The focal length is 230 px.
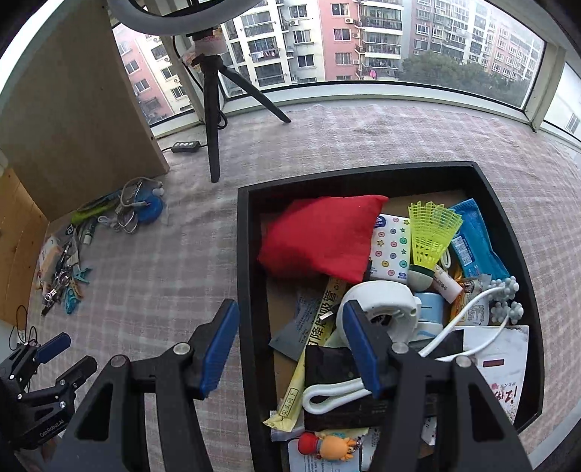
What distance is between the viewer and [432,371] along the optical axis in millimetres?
62

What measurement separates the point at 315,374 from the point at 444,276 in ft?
0.497

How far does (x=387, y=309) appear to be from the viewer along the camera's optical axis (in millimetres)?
138

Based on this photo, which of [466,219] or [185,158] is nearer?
[466,219]

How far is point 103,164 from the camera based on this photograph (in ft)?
1.076

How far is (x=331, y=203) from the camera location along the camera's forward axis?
0.741 ft

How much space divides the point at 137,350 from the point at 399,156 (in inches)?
18.21

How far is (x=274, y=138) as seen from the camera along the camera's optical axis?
0.362 m

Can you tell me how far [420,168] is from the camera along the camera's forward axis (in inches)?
9.37

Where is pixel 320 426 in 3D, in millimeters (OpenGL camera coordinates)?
(25, -156, -140)

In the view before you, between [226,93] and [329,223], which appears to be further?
[226,93]

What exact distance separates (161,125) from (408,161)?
1.699 ft

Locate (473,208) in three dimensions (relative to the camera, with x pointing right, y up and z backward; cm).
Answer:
(22.0, 3.6, -21.2)

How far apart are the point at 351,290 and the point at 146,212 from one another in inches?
12.69

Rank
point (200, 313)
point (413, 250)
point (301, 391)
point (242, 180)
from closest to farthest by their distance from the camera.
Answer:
point (301, 391)
point (413, 250)
point (200, 313)
point (242, 180)

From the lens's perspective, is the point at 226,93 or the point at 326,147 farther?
the point at 226,93

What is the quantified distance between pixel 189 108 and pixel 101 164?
0.225 meters

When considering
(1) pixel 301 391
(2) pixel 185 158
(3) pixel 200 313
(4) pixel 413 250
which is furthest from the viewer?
(2) pixel 185 158

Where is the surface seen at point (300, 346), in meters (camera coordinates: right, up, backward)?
(0.009, -0.103, -0.198)

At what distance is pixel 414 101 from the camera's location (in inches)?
14.88

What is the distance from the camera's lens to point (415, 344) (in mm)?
156

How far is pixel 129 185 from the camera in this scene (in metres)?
0.355

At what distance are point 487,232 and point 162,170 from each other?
1.714ft
